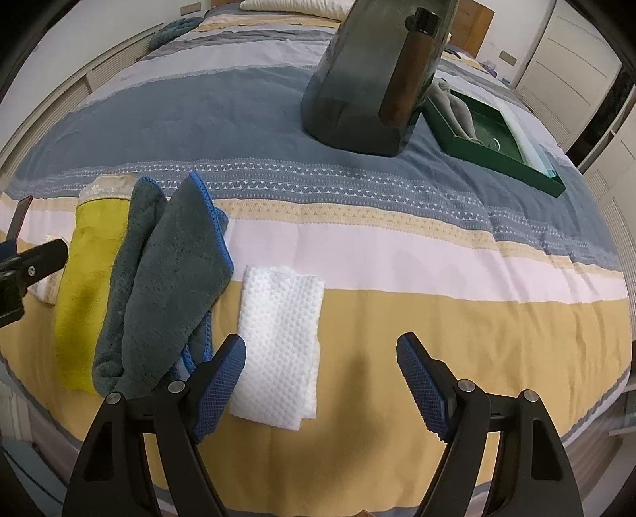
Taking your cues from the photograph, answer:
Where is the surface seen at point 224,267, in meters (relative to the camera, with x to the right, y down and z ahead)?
(-0.067, -0.003, 0.160)

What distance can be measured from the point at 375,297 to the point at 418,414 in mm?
99

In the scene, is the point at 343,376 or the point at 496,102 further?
the point at 496,102

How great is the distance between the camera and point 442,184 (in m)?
0.252

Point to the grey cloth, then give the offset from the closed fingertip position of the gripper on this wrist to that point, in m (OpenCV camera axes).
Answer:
(158, 286), offset (-0.102, -0.028, -0.002)

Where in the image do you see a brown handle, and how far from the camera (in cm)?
(405, 82), 13.9 cm

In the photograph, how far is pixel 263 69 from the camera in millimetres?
343

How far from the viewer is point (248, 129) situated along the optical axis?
0.825ft

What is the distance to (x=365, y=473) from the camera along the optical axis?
134 mm

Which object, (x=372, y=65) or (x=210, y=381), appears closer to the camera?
(x=210, y=381)

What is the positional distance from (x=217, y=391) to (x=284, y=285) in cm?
10.6

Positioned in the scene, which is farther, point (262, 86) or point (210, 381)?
point (262, 86)

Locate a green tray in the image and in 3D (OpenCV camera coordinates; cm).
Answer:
(496,139), at (34.0, -26.1, 34.1)

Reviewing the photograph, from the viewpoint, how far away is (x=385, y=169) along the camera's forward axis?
0.810 feet

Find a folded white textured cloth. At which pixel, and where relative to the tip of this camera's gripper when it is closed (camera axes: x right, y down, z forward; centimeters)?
(280, 346), offset (-2.9, 1.2, 2.8)

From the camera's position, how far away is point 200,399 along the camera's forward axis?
65 mm

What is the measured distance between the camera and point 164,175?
0.694 ft

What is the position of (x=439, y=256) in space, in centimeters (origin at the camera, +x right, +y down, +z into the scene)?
(10.7, -1.5, 20.9)

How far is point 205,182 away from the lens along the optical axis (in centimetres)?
21.1

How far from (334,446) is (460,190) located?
0.293 m

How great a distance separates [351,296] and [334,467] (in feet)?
0.420
